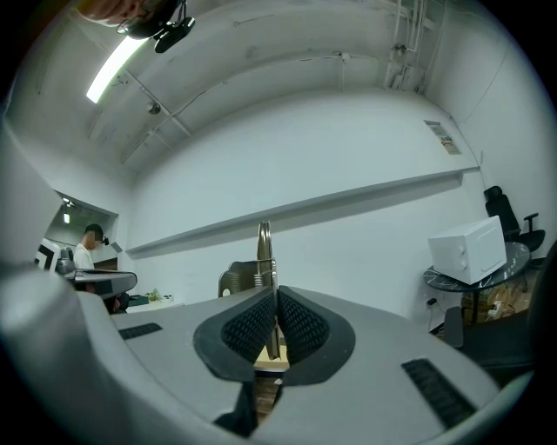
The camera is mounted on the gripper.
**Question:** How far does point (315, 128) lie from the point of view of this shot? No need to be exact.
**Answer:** 1.11 meters or so.

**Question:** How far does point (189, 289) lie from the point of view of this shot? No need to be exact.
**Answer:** 1.18 meters or so.

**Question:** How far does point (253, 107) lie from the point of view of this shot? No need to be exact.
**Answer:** 1.46 meters or so.

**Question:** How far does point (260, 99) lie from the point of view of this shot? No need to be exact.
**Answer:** 1.45 meters or so.

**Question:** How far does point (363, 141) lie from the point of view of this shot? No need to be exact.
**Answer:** 0.96 meters or so.

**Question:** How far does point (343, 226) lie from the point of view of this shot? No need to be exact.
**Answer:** 0.99 meters or so.

